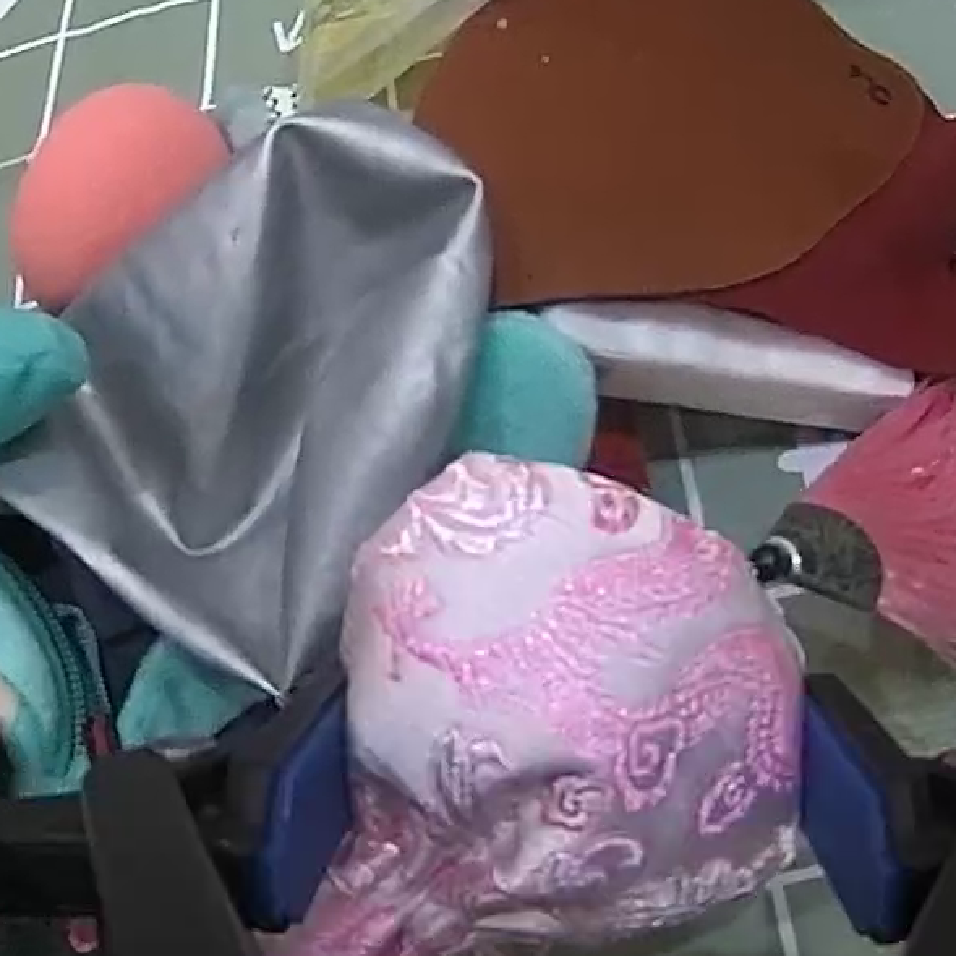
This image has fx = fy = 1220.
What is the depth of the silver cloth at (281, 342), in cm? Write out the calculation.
True size ≈ 8.4 cm
Edge pixels: (123, 599), (414, 129)
Size in the image = √((414 - 123)² + (599 - 129)²) = 553 px
Distance = focal length · true size / size in the image = 1220 · 8.4 / 553 = 18.5 cm
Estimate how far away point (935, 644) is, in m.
0.183
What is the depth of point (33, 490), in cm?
17.7
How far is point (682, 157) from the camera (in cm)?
20.2
